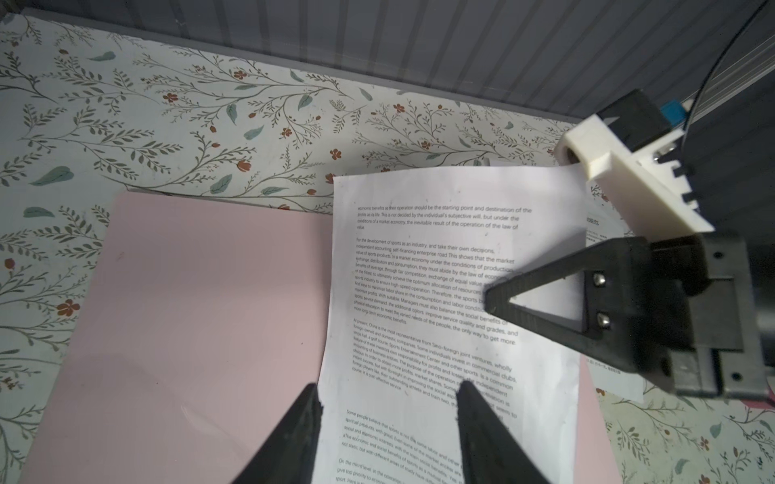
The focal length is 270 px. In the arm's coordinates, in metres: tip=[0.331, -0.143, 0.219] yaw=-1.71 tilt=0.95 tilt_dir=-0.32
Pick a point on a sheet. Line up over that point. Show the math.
Sheet: pixel (434, 230)
Spot straight below the gripper: (334, 392)
Gap right in the picture ≈ 0.056 m
Gap up in the picture ≈ 0.104 m
Picture right, in the arm's axes = (cos(yaw), sin(yaw)) = (cos(-1.71), sin(-1.71)) = (-0.139, -0.990)
Picture up, in the arm's axes = (-sin(yaw), cos(yaw)) = (0.990, -0.139)
Move = gap right × picture right + gap up × picture up = 0.056 × (-0.139, -0.990) + 0.104 × (0.990, -0.139) = (0.095, -0.070) m
Target = tip + move = (0.331, -0.143) + (0.095, -0.070) = (0.426, -0.213) m
Length of the move = √(0.095² + (-0.070)²) = 0.118 m
Already lined up (within 0.02 m)? 0.118 ≥ 0.02, so no
